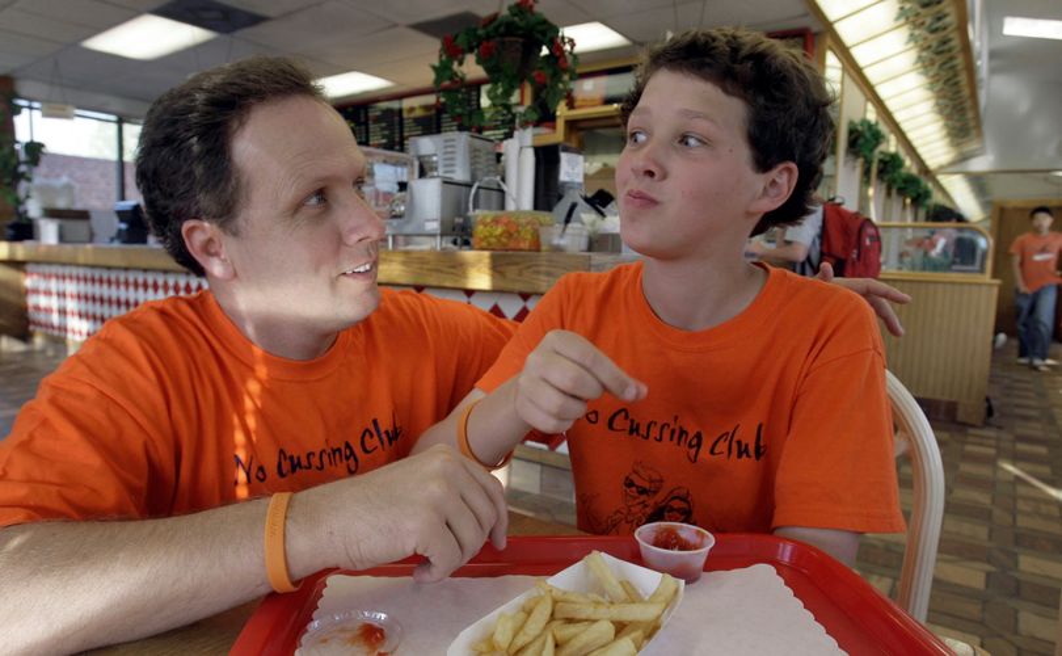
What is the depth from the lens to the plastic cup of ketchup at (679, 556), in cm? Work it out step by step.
Edge pixels: (634, 532), (706, 561)
True span parallel to the image plane ≈ 9.8 cm
Span in the image = √((706 - 634)² + (561 - 532)²) = 78 px
Focal length ≈ 660 px
Distance = focal length × true span / span in the image = 660 × 9.8 / 78 = 82.9 cm
